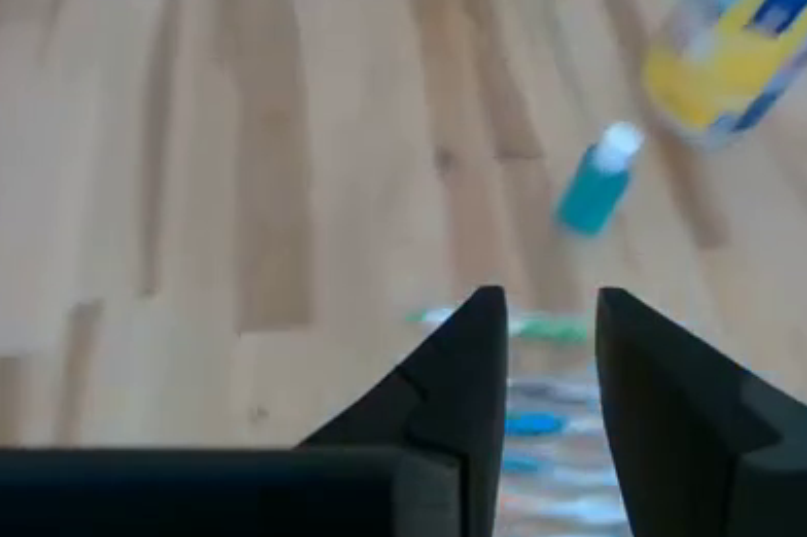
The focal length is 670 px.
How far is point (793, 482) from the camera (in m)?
0.050
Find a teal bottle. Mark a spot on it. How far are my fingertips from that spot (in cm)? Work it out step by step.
Where the fingertips would meet: pixel (553, 313), depth ≈ 10.9 cm
Teal bottle: pixel (600, 180), depth ≈ 42.5 cm
Forward = object depth - fingertip depth = 42.5 - 10.9 = 31.6 cm
Right of the fingertips ≈ 6.0 cm
Down from the fingertips ≈ -3.1 cm
Total distance = √(forward² + right² + down²) = √(31.6² + 6.0² + (-3.1)²) = 32.3 cm
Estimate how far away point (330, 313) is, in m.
0.404
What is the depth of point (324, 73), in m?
0.503
